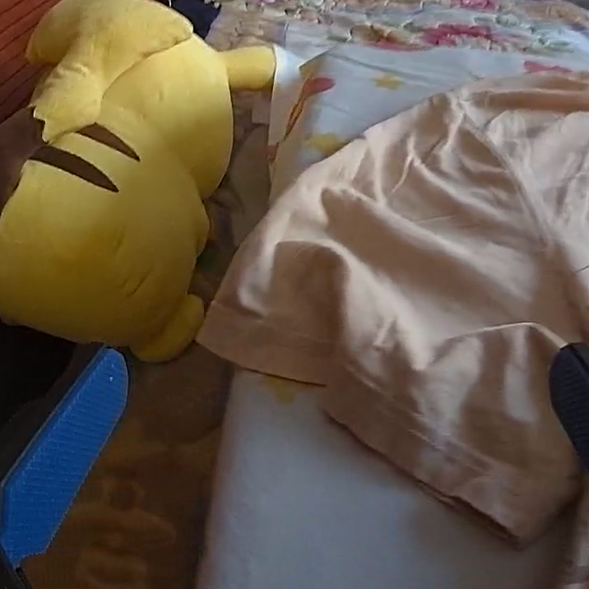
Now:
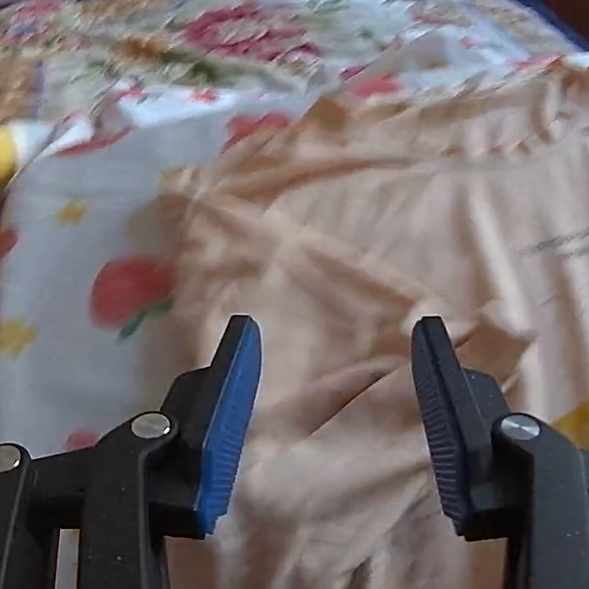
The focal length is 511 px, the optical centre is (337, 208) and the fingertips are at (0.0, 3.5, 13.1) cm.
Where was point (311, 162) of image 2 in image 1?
out of view
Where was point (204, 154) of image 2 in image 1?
[505, 76]
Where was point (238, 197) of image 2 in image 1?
[539, 108]
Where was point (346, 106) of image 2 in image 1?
out of view
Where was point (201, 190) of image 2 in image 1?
[507, 93]
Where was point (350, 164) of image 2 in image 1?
out of view
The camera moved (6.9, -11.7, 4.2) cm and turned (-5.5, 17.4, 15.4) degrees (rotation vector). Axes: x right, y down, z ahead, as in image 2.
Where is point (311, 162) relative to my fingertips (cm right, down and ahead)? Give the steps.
Same point in image 1: out of view, so can't triangulate
Depth ≈ 30.1 cm
Right of the camera = (x - centre x) × depth / focal length = (311 - 337) × 30.1 / 511 = -1.5 cm
Down from the camera = (y - centre y) × depth / focal length = (162 - 208) × 30.1 / 511 = -2.7 cm
Offset = (right, down, depth) - fingertips = (-1.5, -2.7, 30.1) - (0.0, 3.5, 13.1) = (-1.5, -6.2, 17.0) cm
Between the fingers? no
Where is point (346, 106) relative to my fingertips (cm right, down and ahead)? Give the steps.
Same point in image 1: out of view, so can't triangulate
Depth ≈ 31.6 cm
Right of the camera = (x - centre x) × depth / focal length = (346 - 337) × 31.6 / 511 = 0.6 cm
Down from the camera = (y - centre y) × depth / focal length = (106 - 208) × 31.6 / 511 = -6.3 cm
Offset = (right, down, depth) - fingertips = (0.6, -6.3, 31.6) - (0.0, 3.5, 13.1) = (0.6, -9.8, 18.5) cm
Between the fingers? no
